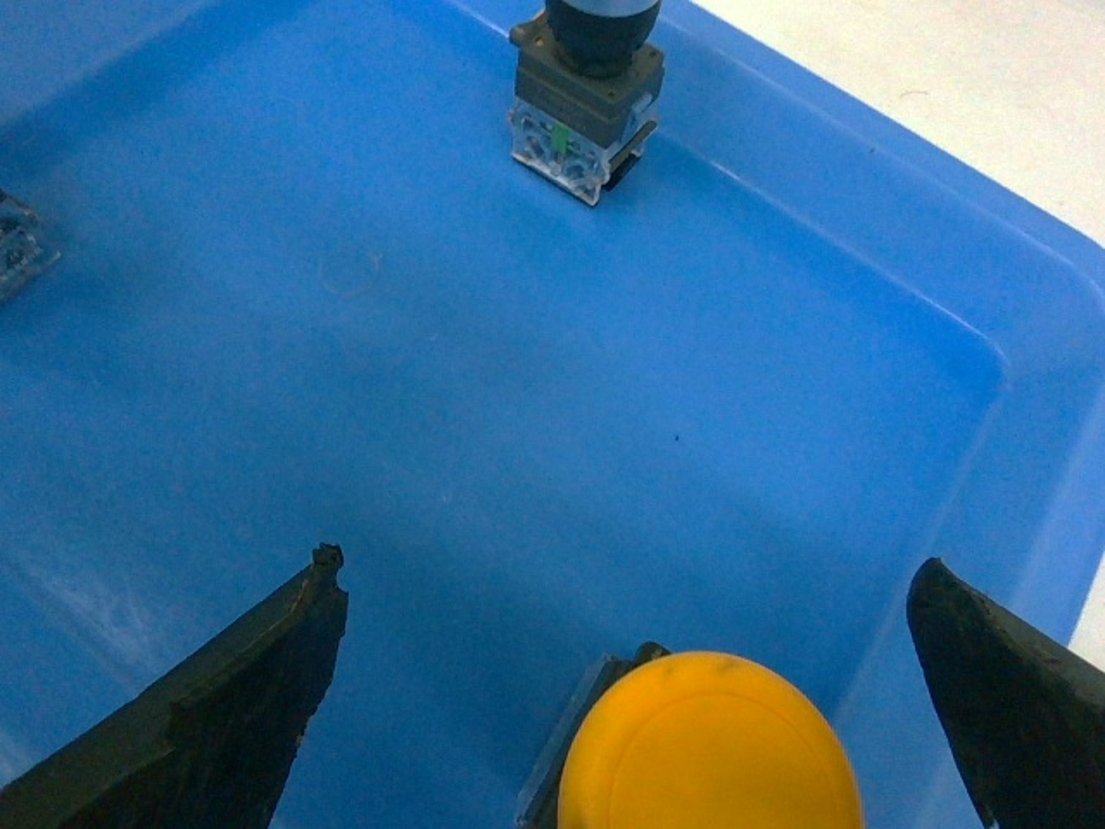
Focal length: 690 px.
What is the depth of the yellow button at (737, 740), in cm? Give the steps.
True span ≈ 3.3 cm
Edge pixels: (574, 740), (838, 740)
Span in the image = 838 − 574 = 264 px
Depth = focal length × true span / span in the image = 690 × 3.3 / 264 = 8.6 cm
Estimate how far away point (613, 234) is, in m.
0.21
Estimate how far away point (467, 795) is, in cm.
14.7
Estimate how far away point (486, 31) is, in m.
0.24
